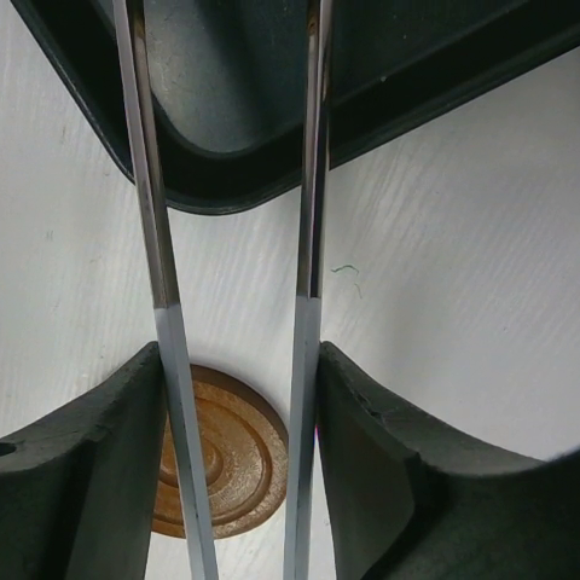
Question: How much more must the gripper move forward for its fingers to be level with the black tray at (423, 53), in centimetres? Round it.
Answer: 9

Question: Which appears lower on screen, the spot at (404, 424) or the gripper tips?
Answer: the spot at (404, 424)

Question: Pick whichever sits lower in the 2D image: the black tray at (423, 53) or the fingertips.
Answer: the fingertips

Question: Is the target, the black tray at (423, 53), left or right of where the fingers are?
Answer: right

